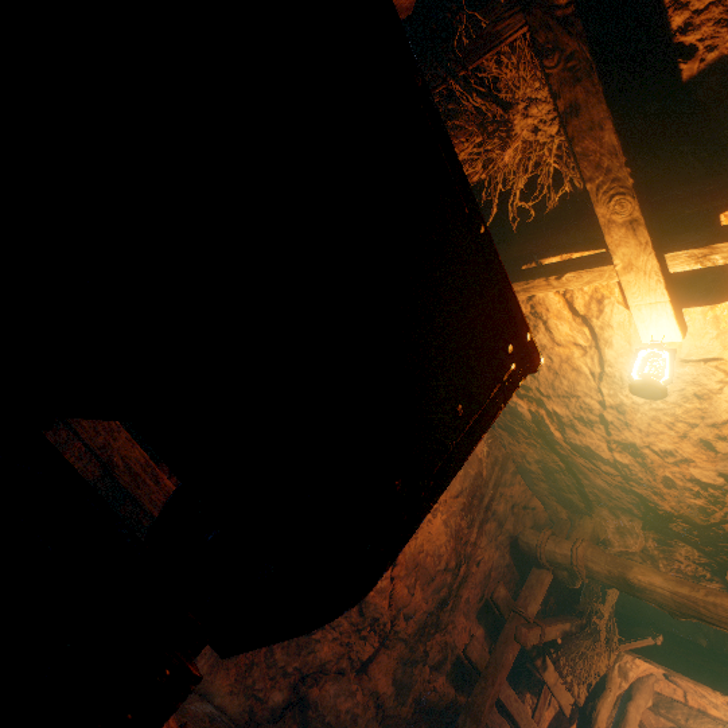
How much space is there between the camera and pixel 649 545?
18.6 feet

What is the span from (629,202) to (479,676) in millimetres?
5366

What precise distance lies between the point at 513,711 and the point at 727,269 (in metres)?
5.69

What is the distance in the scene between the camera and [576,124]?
2741 mm

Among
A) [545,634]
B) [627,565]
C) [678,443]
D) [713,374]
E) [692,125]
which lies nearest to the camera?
[692,125]

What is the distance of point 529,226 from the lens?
397cm

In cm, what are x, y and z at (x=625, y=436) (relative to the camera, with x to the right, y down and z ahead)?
(275, 75, 457)

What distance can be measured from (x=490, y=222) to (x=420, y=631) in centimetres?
475

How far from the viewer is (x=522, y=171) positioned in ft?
11.9

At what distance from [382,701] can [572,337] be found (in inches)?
175

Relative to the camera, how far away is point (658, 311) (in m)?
3.18

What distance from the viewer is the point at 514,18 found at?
2.68m

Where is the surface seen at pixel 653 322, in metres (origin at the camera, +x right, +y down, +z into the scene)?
(2.20, -0.33, 3.25)

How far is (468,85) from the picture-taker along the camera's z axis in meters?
3.18

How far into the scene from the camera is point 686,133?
9.24 feet

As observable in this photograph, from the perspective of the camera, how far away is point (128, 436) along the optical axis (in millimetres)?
3064

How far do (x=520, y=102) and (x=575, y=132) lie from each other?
0.70 metres

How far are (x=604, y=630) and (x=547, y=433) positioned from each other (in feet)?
9.28

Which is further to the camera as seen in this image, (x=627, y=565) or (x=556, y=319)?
(x=627, y=565)

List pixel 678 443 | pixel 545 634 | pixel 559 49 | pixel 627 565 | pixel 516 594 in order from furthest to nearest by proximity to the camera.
1. pixel 516 594
2. pixel 545 634
3. pixel 627 565
4. pixel 678 443
5. pixel 559 49

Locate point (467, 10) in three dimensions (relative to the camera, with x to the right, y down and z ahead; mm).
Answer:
(774, -2629, 3049)

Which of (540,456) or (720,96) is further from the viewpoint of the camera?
(540,456)
